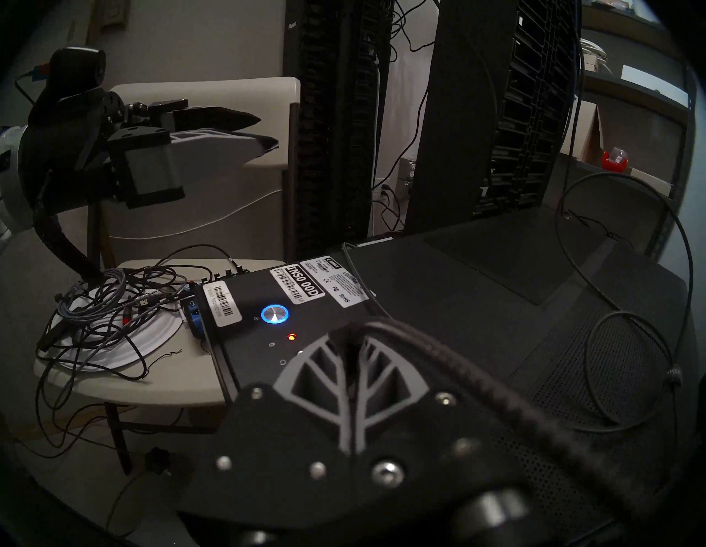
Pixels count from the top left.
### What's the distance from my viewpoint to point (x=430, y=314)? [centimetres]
I'd estimate 18.9 centimetres.

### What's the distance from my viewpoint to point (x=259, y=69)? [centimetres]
I'd estimate 79.6 centimetres.

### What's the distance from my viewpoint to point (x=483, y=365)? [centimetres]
I'd estimate 15.3 centimetres.

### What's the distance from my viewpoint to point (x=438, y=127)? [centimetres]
I'd estimate 42.5 centimetres.

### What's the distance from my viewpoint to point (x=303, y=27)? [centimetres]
I'd estimate 69.3 centimetres.

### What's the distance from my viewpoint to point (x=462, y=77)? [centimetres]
I'd estimate 36.3 centimetres.

